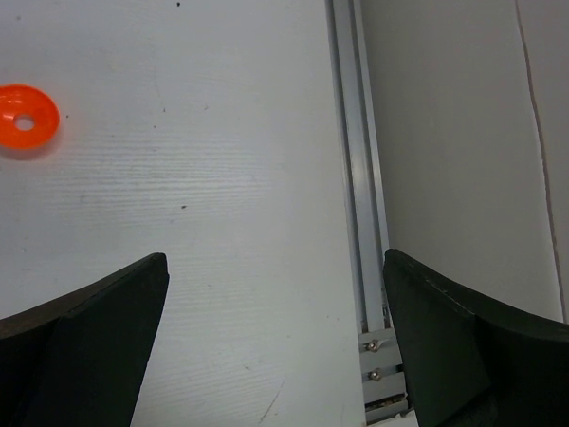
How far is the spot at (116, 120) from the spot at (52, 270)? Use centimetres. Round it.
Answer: 13 cm
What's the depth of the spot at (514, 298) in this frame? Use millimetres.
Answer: 323 mm
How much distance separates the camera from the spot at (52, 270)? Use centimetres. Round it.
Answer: 27 cm
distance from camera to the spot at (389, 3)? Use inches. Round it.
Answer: 17 in
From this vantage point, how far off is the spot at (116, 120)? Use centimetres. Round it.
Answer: 31 cm
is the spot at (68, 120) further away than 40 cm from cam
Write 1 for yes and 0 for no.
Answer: 0
